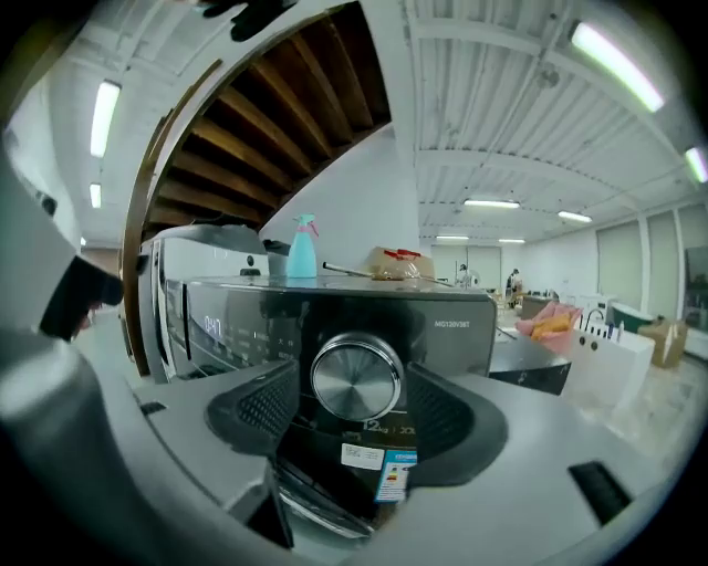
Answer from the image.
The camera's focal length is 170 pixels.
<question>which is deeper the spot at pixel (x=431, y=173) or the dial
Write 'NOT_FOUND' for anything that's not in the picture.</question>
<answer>the spot at pixel (x=431, y=173)</answer>
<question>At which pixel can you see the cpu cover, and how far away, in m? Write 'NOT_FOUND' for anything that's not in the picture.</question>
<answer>NOT_FOUND</answer>
